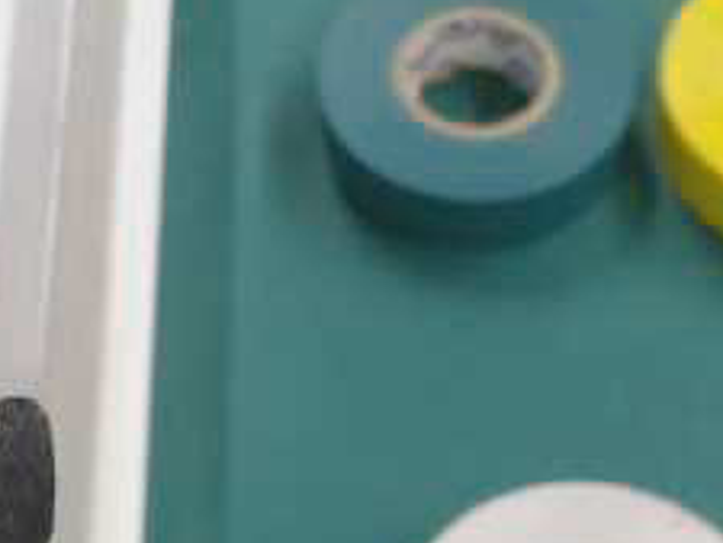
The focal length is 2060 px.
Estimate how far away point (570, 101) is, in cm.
46.1
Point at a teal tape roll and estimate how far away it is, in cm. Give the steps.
Position in the image: (428, 168)
Endpoints: (322, 102), (634, 102)
Size in pixels = 634 - 322 = 312 px
True size ~ 7.0 cm
Distance from the camera = focal length * true size / size in pixels = 2060 * 7.0 / 312 = 46.2 cm
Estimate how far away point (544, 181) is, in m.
0.449
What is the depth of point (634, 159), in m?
0.478
